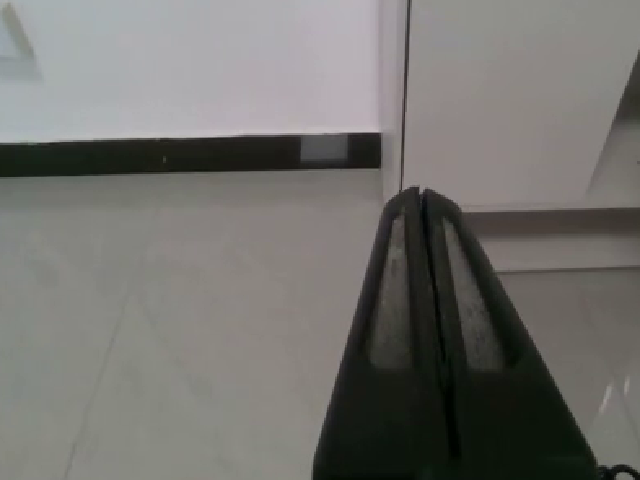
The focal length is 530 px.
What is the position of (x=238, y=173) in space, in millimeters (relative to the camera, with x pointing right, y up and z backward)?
(-136, 114, -917)

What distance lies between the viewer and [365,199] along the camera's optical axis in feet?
2.824

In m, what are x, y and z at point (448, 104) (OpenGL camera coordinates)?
(0.136, 0.143, -0.546)

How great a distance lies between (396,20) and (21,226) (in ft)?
2.222

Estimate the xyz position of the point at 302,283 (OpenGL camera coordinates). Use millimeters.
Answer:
(-24, -62, -761)

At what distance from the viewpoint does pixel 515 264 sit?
29.25 inches

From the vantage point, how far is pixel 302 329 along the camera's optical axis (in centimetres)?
71.2

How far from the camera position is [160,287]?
0.772 meters

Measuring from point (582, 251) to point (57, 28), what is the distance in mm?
813

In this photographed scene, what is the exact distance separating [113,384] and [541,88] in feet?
1.986

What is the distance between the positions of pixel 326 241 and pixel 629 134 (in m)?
0.473

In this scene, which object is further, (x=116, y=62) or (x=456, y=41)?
(x=116, y=62)

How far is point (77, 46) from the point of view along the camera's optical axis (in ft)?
2.586

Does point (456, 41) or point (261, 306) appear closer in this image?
point (456, 41)

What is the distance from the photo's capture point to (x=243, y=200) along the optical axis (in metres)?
0.873

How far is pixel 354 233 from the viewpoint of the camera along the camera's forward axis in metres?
0.816

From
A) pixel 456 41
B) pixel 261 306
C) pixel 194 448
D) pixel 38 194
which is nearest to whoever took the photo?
pixel 456 41

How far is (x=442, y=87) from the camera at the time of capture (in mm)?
532

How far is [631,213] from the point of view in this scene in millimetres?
771

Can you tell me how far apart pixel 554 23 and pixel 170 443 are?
60.5 cm

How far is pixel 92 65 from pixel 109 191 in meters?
0.202

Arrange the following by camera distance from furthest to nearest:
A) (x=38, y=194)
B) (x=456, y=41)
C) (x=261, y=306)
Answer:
(x=38, y=194), (x=261, y=306), (x=456, y=41)

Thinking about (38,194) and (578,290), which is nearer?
(578,290)
